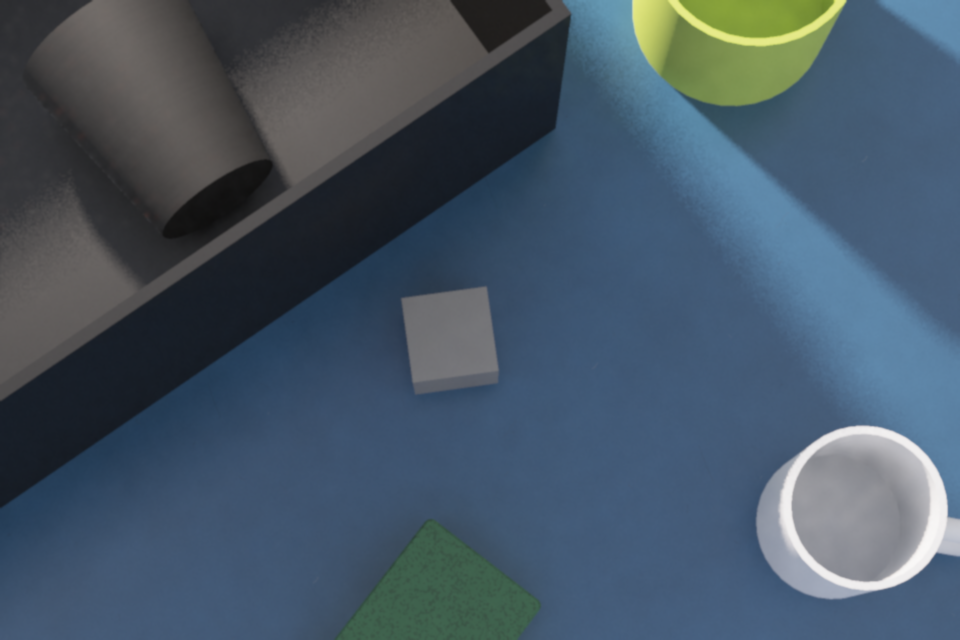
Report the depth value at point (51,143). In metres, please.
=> 0.979 meters
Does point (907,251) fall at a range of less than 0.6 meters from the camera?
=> no
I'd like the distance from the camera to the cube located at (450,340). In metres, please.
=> 0.928 meters
